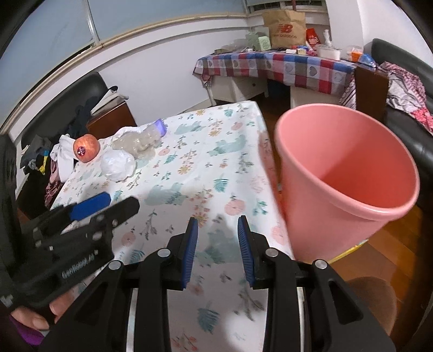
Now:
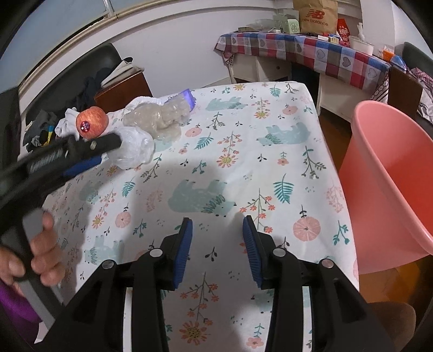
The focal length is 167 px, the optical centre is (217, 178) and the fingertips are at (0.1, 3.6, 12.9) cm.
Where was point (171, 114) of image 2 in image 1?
[147, 139]
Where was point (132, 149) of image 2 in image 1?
[119, 166]
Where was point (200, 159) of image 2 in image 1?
[167, 170]
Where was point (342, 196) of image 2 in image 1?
[264, 182]
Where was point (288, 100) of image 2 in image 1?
[237, 118]
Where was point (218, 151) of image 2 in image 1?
[179, 164]
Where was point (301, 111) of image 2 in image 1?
[244, 126]
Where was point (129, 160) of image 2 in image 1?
[118, 174]
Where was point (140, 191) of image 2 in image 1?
[126, 195]
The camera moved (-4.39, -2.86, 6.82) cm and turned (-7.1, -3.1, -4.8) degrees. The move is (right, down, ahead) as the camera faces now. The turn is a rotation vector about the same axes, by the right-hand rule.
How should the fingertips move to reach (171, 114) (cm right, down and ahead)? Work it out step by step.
Match in image 1: (147, 139)
Lens distortion: too large to triangulate
Depth by eye ≈ 20.7 cm
Right of the camera ≈ -6.2 cm
Down from the camera ≈ -8.6 cm
From the fingertips = (right, down, depth) - fingertips = (-6.2, -8.6, 20.7) - (0.1, 3.6, 12.9) = (-6.3, -12.2, 7.8) cm
Between the fingers? no
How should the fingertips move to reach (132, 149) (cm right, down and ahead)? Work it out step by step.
Match in image 1: (119, 166)
Lens distortion: large, but it mostly cancels out here
With the camera's turn undone = (119, 166) rotated by (7.1, 3.1, 4.8) degrees = (131, 138)
Parallax in y = 138 - 149 = -11 px
Pixels from centre = 138 - 178 = -40 px
Depth = (focal length * move down - pixels from centre * move ahead) / parallax = (167 * (-2.86) - (-40) * 6.82) / (-11) = (-477.62 - (-272.8)) / (-11) = -204.82 / (-11) = 18.6 cm
Right of the camera ≈ -10.5 cm
Down from the camera ≈ -3.5 cm
From the fingertips = (right, down, depth) - fingertips = (-10.5, -3.5, 18.6) - (0.1, 3.6, 12.9) = (-10.6, -7.1, 5.7) cm
Between the fingers? no
